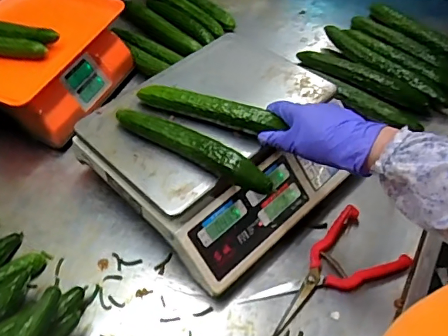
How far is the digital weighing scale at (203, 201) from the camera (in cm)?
67.4
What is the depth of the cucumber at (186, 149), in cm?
57.8
